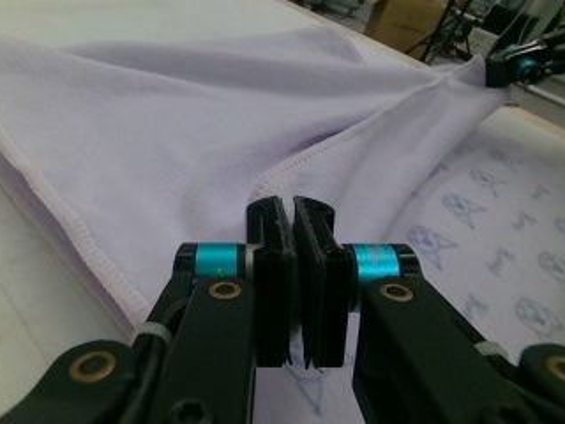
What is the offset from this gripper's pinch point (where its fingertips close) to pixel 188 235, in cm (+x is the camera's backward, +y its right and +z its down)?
(-5.5, -4.2, 0.3)

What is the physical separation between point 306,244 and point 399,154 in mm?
185

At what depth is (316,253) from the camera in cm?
8.2

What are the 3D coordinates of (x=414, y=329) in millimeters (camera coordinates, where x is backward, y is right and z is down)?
(-63, 21, 19)

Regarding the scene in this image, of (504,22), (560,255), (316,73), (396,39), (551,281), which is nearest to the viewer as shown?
(551,281)

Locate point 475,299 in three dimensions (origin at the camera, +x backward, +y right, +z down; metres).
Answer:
(-0.196, 0.094, 0.043)

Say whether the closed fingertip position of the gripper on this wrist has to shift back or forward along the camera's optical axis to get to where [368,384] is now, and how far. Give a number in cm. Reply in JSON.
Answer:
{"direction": "back", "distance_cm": 4.0}

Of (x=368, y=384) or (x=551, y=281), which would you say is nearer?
(x=368, y=384)

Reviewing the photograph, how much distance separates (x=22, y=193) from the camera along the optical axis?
16.1 cm

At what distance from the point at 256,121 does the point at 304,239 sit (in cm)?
18.6

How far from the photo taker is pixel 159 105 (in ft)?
0.782

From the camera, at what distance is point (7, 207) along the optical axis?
0.160 meters

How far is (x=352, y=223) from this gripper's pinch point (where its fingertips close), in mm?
89

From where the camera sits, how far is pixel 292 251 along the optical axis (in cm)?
8.6

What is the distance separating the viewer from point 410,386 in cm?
5.6

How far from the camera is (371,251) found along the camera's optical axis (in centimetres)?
8.6

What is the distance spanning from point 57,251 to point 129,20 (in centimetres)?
29.9

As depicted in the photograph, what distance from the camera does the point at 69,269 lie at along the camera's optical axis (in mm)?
146

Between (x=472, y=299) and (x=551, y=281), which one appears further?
(x=551, y=281)

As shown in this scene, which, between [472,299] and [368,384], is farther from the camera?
[472,299]

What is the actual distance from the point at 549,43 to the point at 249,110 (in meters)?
0.241

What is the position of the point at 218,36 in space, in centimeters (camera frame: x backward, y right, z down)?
(-38.7, -6.6, -18.0)

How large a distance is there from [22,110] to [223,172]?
0.353 feet

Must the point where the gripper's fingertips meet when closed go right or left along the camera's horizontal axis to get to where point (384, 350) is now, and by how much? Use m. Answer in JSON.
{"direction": "right", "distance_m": 0.017}

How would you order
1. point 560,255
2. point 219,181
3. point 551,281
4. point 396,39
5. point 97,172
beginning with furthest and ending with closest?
1. point 396,39
2. point 560,255
3. point 551,281
4. point 219,181
5. point 97,172

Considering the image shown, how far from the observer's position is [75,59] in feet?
0.731

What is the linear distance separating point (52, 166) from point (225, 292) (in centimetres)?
14.0
